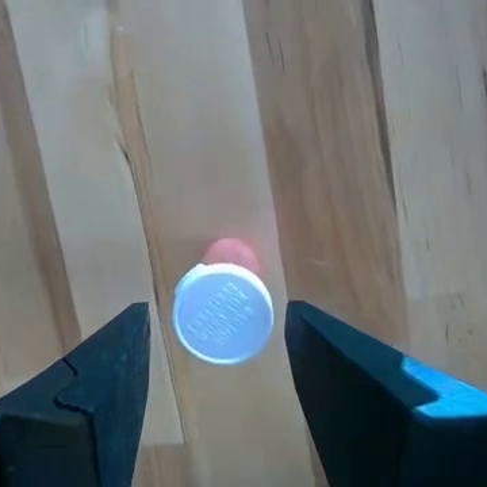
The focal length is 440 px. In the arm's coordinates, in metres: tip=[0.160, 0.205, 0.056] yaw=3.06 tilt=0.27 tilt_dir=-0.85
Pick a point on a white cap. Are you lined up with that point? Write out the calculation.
White cap: pixel (223, 309)
Spot straight below the gripper: (227, 313)
Error right in the image ≈ -0.001 m
Error up in the image ≈ 0.001 m
Image right, in the arm's axes = (cos(yaw), sin(yaw)) = (cos(3.06), sin(3.06)) = (-0.997, 0.082)
Image up, in the arm's axes = (-sin(yaw), cos(yaw)) = (-0.082, -0.997)
Move = error right × image right + error up × image up = -0.001 × (-0.997, 0.082) + 0.001 × (-0.082, -0.997) = (0.001, -0.001) m
Target = tip + move = (0.160, 0.205) + (0.001, -0.001) = (0.161, 0.204) m
Length of the move = √(0.001² + (-0.001)²) = 0.001 m
Lined up (within 0.02 m)? 0.001 < 0.02, so yes
